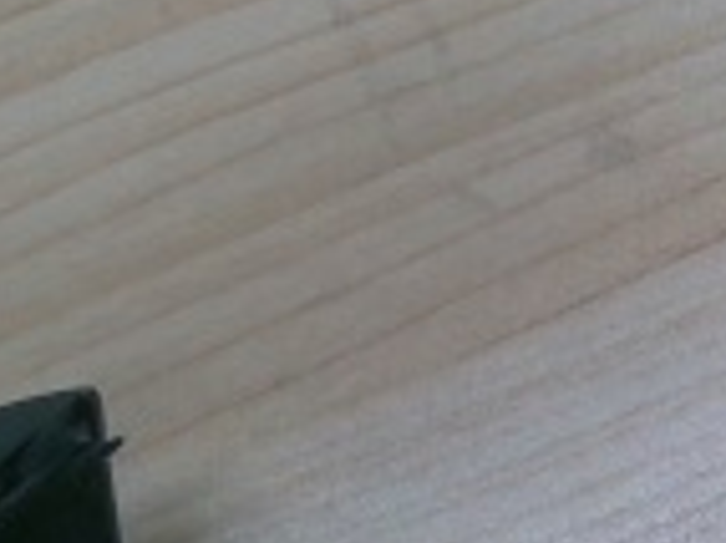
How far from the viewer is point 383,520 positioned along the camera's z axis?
0.101m

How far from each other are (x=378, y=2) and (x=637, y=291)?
4.9 cm

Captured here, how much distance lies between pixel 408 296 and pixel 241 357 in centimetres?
1.8

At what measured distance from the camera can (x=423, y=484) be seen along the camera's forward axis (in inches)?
4.00

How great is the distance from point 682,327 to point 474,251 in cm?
2.3

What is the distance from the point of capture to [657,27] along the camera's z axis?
0.414 feet

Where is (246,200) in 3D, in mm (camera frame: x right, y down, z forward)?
(-12, -7, 122)

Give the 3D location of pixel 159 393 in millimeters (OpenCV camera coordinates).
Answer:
(-19, 12, 111)

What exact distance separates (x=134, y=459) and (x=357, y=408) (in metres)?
0.021

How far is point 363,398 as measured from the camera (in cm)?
10.7

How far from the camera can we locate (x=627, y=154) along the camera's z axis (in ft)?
0.385

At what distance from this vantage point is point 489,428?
103 mm

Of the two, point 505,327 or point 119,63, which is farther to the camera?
point 119,63

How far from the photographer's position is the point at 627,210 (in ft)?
0.374

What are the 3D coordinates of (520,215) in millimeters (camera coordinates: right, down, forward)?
(17, -6, 115)

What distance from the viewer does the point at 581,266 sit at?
0.111 metres

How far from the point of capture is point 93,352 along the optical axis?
0.115 meters

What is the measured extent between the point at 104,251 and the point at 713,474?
0.218 ft

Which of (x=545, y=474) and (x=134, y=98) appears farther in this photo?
(x=134, y=98)
